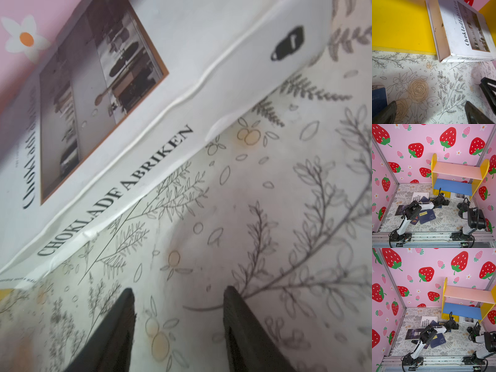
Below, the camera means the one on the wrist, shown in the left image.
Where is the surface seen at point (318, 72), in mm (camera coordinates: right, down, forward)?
(70, -57, 112)

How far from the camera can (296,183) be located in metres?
0.103

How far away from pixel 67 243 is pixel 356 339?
0.528 feet

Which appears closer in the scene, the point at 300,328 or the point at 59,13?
the point at 300,328

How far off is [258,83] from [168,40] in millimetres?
49

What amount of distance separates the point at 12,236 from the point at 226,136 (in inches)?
6.25

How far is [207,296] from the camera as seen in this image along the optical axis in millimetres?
111

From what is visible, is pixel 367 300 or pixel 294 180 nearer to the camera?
pixel 367 300

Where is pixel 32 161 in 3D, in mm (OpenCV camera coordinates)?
(-117, -18, 155)

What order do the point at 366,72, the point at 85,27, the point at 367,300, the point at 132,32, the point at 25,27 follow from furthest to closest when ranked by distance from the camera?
the point at 25,27, the point at 85,27, the point at 132,32, the point at 366,72, the point at 367,300

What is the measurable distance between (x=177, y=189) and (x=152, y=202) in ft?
0.072

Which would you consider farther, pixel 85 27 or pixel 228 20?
pixel 85 27

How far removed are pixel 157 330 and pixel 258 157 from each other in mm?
108

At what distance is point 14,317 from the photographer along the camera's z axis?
8.31 inches

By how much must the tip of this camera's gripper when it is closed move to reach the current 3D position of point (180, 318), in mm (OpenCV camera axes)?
(0, 19, 21)

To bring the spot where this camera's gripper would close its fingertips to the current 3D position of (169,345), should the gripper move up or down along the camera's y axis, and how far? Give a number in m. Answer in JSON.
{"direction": "down", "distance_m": 0.032}

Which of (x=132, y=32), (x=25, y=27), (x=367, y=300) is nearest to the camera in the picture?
(x=367, y=300)

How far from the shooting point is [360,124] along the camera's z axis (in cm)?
9.5

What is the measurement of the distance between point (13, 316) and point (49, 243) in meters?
0.149

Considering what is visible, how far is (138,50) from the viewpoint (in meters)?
0.115

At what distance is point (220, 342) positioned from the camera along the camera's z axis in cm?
10.0

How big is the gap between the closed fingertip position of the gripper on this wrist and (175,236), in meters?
0.042

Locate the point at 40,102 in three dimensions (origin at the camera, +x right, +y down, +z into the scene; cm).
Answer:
(-12.5, -6.7, 17.3)

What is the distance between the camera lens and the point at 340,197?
0.092 m

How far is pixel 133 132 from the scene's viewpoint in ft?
0.333

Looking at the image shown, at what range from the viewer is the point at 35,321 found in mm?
188

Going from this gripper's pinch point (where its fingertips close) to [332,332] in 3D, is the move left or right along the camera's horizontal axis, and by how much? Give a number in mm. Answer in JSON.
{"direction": "right", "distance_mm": 59}
